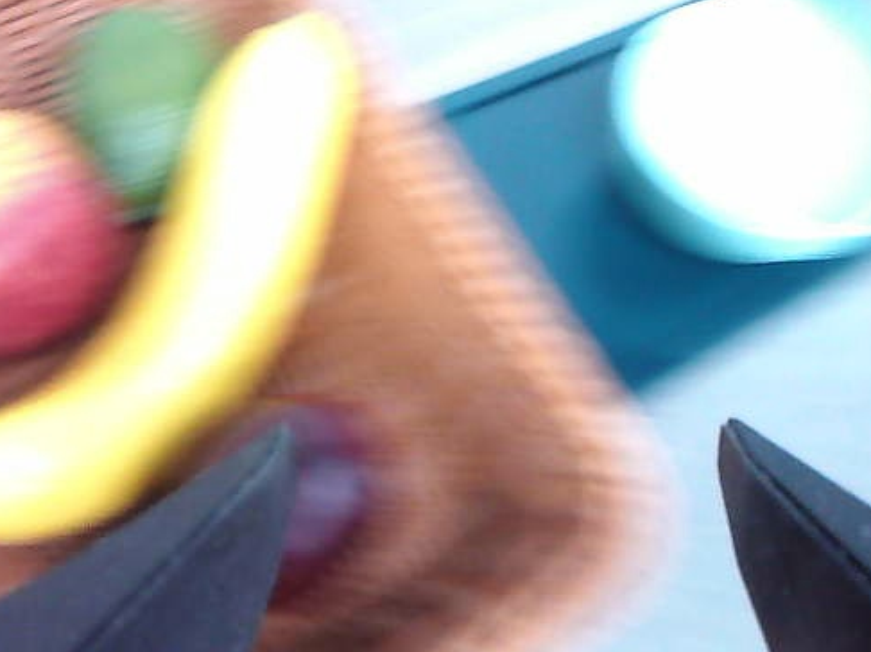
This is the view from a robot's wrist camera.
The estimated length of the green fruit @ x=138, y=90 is 64 millimeters.
